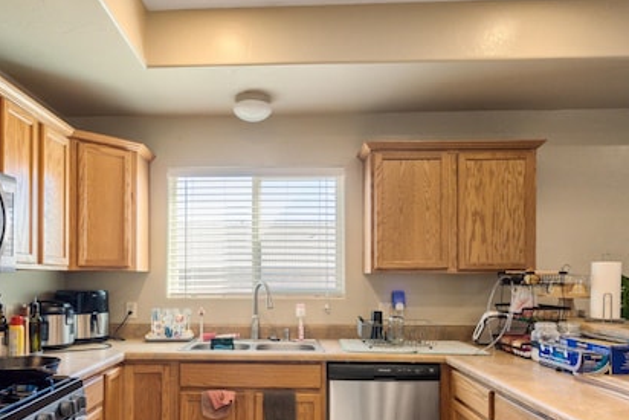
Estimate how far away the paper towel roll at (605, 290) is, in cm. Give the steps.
Edge pixels: (605, 261), (605, 320)
True span ≈ 32.0 cm
Span in pixels = 320 - 261 = 59 px
Focal length ≈ 450 px
Distance = focal length × true span / span in pixels = 450 × 32.0 / 59 = 244.1 cm
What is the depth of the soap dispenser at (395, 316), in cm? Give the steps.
Edge pixels: (398, 289), (394, 343)
True span ≈ 36.1 cm
Span in pixels = √((398 - 394)² + (343 - 289)²) = 54 px
Distance = focal length × true span / span in pixels = 450 × 36.1 / 54 = 300.8 cm
